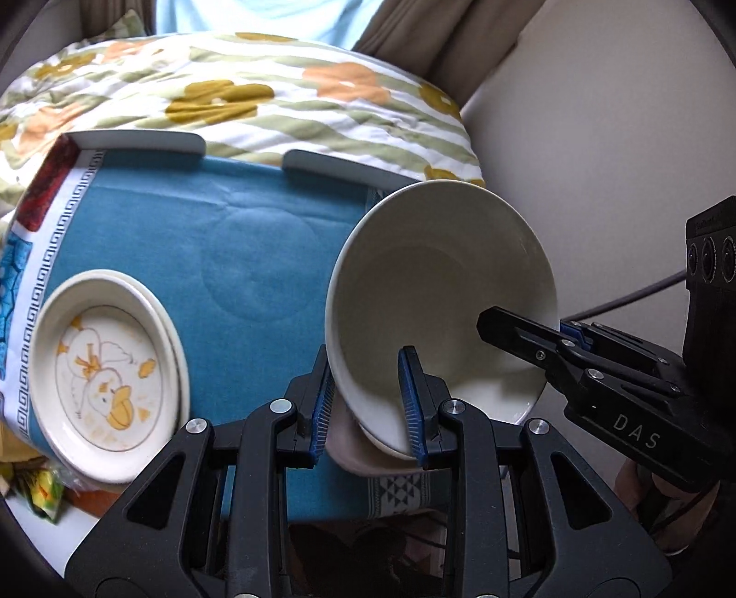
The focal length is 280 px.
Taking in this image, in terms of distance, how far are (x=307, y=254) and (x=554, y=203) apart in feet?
2.361

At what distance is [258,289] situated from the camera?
10.37 inches

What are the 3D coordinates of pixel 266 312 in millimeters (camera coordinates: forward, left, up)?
(258, 97, -29)

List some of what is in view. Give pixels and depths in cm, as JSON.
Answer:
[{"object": "large white bowl", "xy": [441, 294], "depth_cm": 14.4}, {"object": "blue patterned cloth", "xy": [258, 239], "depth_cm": 28.2}]

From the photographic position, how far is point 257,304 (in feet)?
0.843

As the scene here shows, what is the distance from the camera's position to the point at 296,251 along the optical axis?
29.4 centimetres

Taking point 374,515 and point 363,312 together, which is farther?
point 374,515

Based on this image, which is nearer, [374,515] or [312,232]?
[374,515]

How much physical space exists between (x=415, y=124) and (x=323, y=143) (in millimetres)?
355

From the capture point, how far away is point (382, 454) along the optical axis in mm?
179

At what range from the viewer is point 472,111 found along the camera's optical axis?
3.464 feet

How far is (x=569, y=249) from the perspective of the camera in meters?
0.600

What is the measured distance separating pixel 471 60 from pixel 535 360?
132.8cm

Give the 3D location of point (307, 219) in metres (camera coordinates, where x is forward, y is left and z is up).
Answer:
(0.314, 0.069, 0.071)

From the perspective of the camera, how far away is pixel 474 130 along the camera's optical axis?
103.8cm

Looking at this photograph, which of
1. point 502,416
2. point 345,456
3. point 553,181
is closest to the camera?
point 502,416

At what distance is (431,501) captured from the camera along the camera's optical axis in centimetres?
22.9

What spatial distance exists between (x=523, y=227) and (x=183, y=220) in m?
0.310
